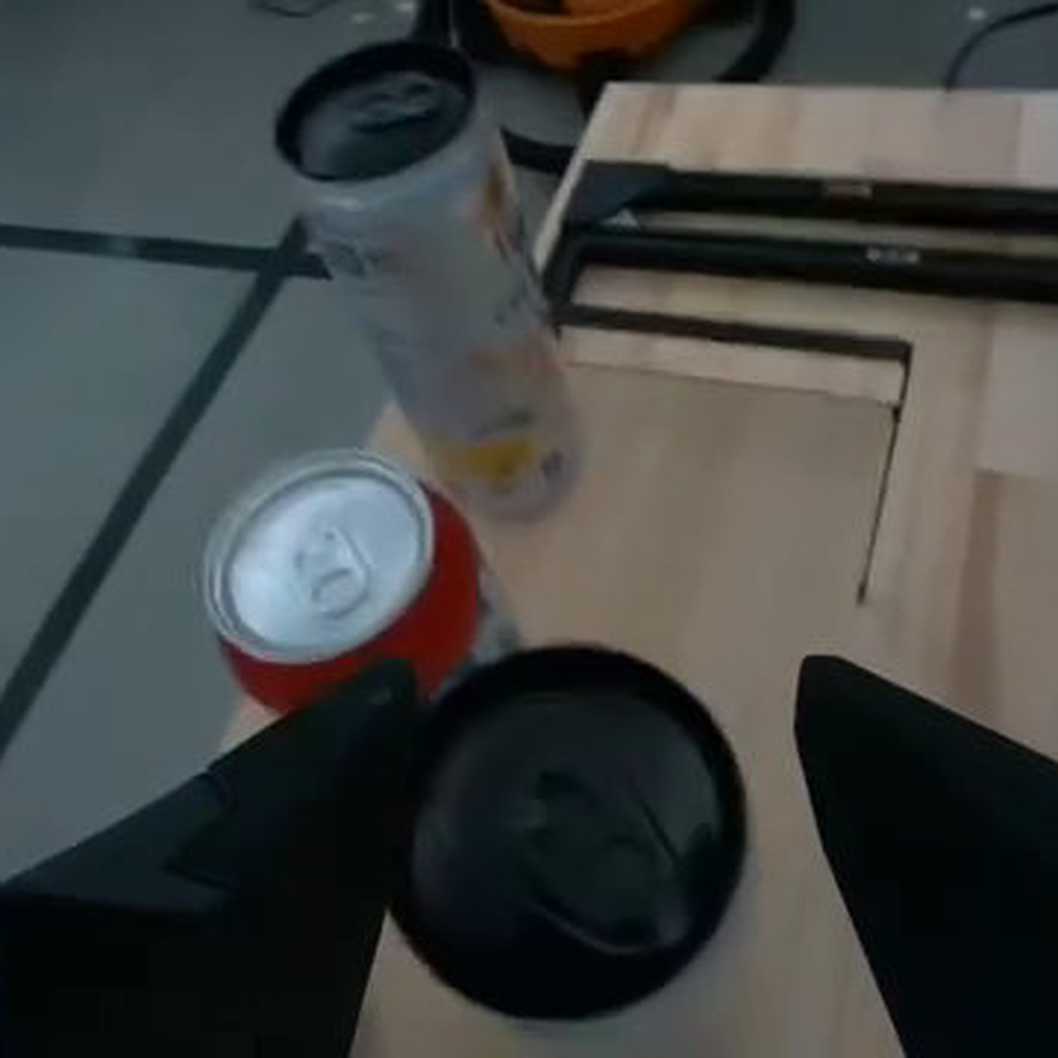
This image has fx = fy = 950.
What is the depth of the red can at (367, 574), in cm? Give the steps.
Physical size ≈ 5.9 cm
Edge pixels: (223, 643), (467, 528)
Apparent size = sqrt((467 - 223)^2 + (643 - 528)^2) = 270 px
Distance from the camera = focal length * physical size / apparent size = 950 * 5.9 / 270 = 20.8 cm
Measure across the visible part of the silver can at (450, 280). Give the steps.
Physical size ≈ 5.1 cm
Edge pixels: (355, 312), (527, 255)
Apparent size = sqrt((527 - 355)^2 + (312 - 255)^2) = 181 px
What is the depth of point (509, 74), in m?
2.236
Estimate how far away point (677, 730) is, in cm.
14.0
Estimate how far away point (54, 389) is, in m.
1.981
